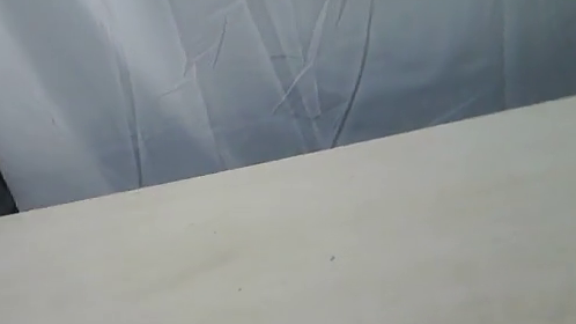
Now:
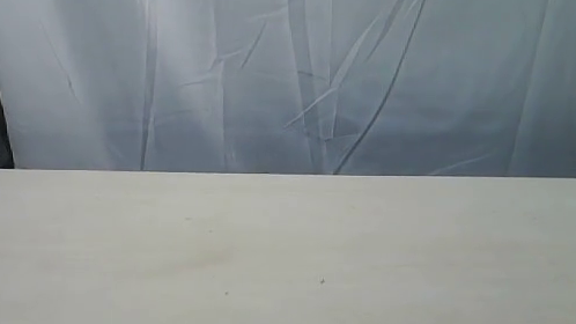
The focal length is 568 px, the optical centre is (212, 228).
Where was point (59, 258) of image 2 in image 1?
[71, 291]
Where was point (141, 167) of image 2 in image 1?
[139, 183]
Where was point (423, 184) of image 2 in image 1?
[418, 139]
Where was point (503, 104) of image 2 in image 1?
[483, 41]
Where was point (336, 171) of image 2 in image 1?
[332, 145]
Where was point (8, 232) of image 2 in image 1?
[19, 276]
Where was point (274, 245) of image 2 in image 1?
[278, 233]
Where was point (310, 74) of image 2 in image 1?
[283, 56]
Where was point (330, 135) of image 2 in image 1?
[317, 111]
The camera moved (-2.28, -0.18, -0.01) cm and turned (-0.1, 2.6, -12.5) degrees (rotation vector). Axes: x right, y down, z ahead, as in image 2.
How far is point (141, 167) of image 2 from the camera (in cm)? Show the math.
Same point in image 1: (139, 183)
Lens distortion: small
With the camera's turn undone = (139, 183) rotated by (0.1, -2.6, 12.5) degrees = (125, 164)
Disparity in x = 125 - 141 = -16 px
Pixels from centre = 125 - 212 = -87 px
Depth = (focal length * move right - pixels from centre * move ahead) / disparity = (568 * (-2.28) - (-87) * (-0.01)) / (-16) = (-1295.04 - 0.87) / (-16) = -1295.91 / (-16) = 81.0 cm
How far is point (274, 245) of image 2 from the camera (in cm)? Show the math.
Same point in image 1: (278, 233)
Lens distortion: small
With the camera's turn undone = (278, 233) rotated by (0.1, -2.6, 12.5) degrees = (250, 243)
Disparity in x = 250 - 274 = -24 px
Pixels from centre = 250 - 212 = 38 px
Depth = (focal length * move right - pixels from centre * move ahead) / disparity = (568 * (-2.28) - 38 * (-0.01)) / (-24) = (-1295.04 - (-0.38)) / (-24) = -1294.66 / (-24) = 53.9 cm
